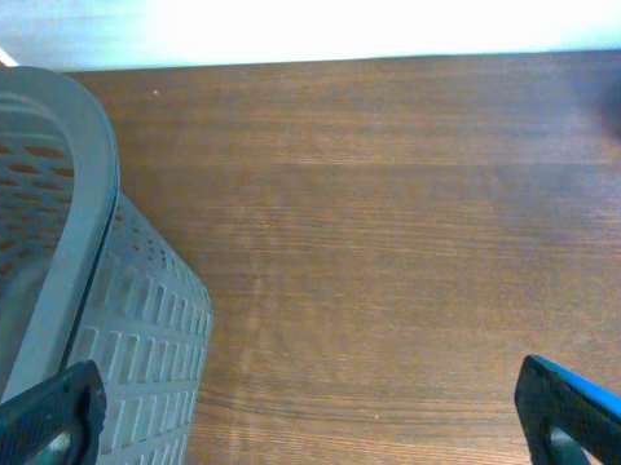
how far the point at (180, 426) from the point at (312, 105)
A) 27cm B) 38cm
B
At what distance from the camera does the point at (247, 349) appear?
A) 30cm B) 43cm
B
Would you say the point at (164, 318) sits under 22cm away from the camera?
A) No B) Yes
A
What's the depth to the point at (123, 363)?
A) 12cm B) 24cm
B
